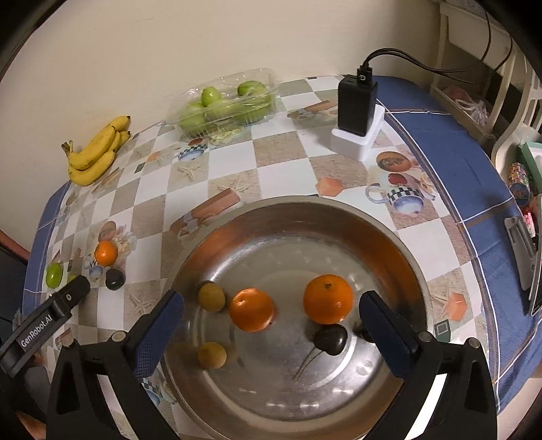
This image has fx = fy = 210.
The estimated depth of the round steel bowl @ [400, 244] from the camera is 151 mm.
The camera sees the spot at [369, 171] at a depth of 227 mm.
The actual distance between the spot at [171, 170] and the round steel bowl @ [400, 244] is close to 317 mm.
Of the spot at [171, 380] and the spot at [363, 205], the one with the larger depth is the spot at [363, 205].
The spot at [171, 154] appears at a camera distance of 310 mm.
